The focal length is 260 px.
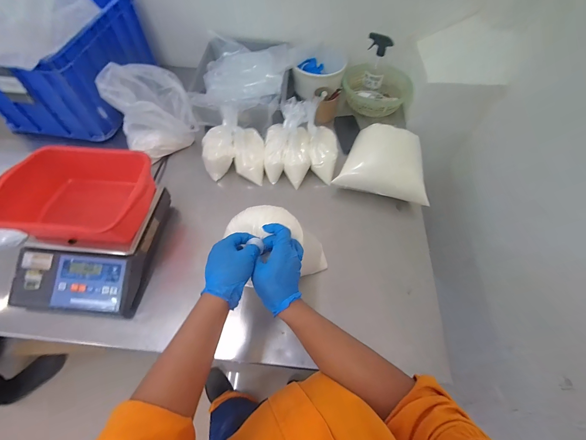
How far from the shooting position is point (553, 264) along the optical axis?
53.9cm

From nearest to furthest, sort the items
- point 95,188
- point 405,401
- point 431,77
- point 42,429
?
point 405,401
point 95,188
point 431,77
point 42,429

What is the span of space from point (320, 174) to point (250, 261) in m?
0.45

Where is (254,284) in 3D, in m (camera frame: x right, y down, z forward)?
(-0.063, 0.106, 0.436)

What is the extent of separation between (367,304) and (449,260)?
0.52 m

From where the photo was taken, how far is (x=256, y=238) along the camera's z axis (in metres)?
0.48

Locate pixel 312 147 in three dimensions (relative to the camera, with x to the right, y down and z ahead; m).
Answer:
(0.059, -0.214, 0.781)

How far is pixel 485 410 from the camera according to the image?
2.604ft

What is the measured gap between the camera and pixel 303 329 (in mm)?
414

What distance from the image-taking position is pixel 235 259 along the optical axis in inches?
16.89

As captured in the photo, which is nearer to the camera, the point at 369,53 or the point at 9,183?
the point at 9,183

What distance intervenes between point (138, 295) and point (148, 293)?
0.03 metres

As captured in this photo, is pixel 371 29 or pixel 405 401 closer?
pixel 405 401

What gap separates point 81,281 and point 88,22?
2.452ft

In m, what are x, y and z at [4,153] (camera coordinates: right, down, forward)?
(-0.951, -0.218, 0.868)

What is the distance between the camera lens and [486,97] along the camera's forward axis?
2.598ft

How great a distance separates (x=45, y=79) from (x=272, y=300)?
0.85 metres

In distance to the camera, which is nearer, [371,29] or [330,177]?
[330,177]

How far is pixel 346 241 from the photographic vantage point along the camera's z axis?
2.424 feet

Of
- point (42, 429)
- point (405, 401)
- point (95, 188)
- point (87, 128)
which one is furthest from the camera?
point (42, 429)

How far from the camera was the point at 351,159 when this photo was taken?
787 millimetres

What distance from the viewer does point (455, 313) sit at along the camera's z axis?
35.40 inches

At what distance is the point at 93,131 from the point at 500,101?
4.154 ft
